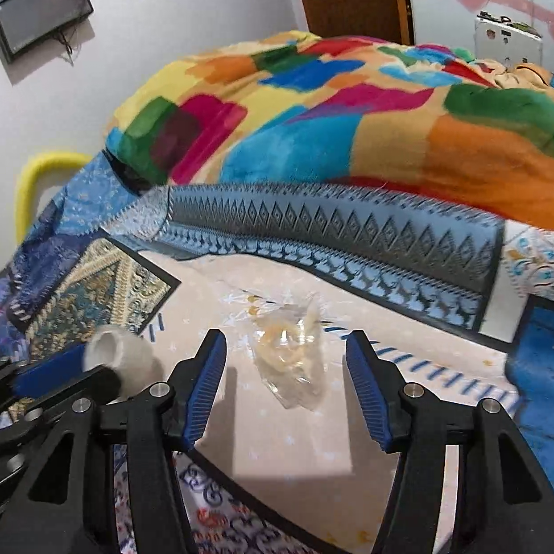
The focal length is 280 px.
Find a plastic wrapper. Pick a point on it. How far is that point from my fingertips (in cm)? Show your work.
Where the fingertips would meet: at (285, 345), depth: about 12.9 cm
Plastic wrapper: at (287, 335), depth: about 13.9 cm
Ahead = object depth - fingertip depth = 13.9 - 12.9 = 1.0 cm
Right of the fingertips: about 0.1 cm
Down from the fingertips: about -0.2 cm
Straight-line distance = sqrt(ahead^2 + right^2 + down^2) = sqrt(1.0^2 + 0.1^2 + (-0.2)^2) = 1.0 cm
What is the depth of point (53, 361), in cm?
10.6
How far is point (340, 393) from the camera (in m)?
0.123
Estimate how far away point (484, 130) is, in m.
0.144
